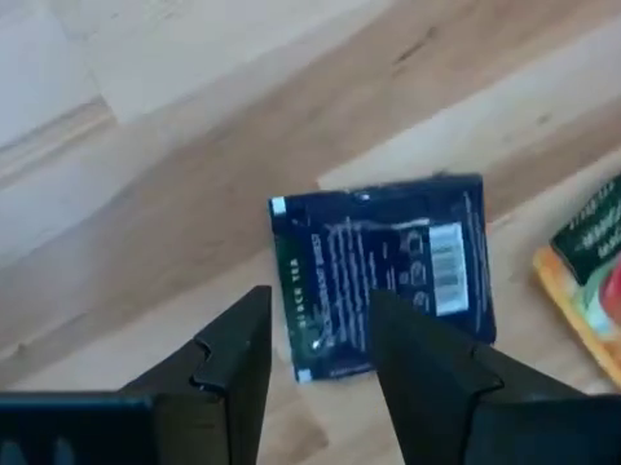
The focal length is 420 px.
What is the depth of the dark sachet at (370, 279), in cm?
14.5
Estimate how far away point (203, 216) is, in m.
0.136
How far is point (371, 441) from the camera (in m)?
0.154
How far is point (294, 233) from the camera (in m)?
0.135
